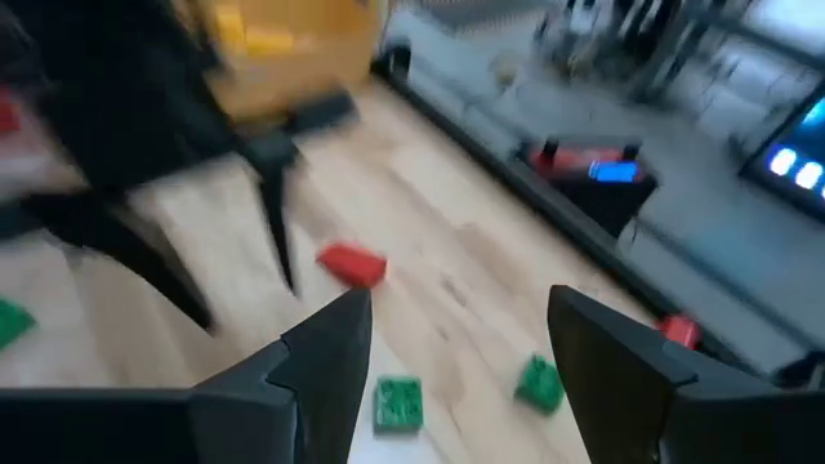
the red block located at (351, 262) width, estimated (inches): 1.3
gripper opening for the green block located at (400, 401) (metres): 0.033
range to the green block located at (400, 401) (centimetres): 29.2
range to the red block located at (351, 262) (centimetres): 36.8
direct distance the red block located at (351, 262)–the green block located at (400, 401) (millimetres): 128
